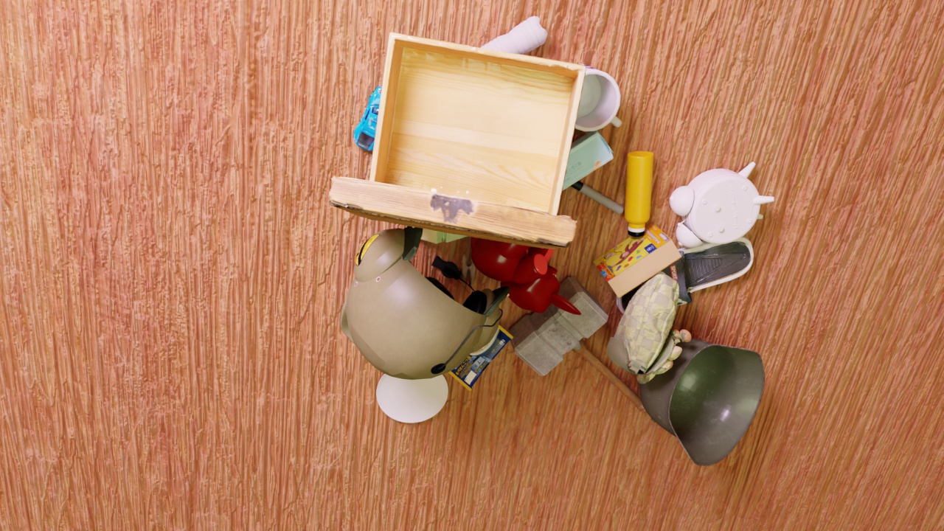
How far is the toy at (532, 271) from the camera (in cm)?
113.2
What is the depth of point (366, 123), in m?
1.050
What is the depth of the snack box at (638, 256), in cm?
118.3
